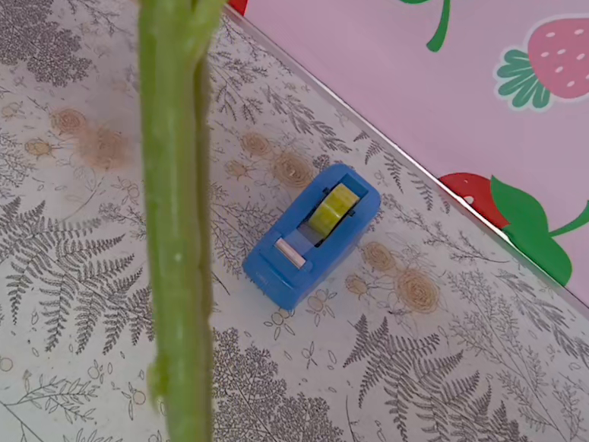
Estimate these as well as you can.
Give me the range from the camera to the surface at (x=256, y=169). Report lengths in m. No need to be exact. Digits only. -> 0.48
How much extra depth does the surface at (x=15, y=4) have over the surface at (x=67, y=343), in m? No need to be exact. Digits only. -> 0.15
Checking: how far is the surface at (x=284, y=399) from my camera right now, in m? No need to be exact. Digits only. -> 0.37
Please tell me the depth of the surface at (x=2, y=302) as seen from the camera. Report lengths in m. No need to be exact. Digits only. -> 0.32
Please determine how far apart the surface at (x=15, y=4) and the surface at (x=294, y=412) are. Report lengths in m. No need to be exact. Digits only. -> 0.45
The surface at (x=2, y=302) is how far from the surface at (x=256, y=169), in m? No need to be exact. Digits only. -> 0.24
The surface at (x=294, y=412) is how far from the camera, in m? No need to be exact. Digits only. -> 0.37
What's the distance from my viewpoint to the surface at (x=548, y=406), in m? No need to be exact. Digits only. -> 0.45
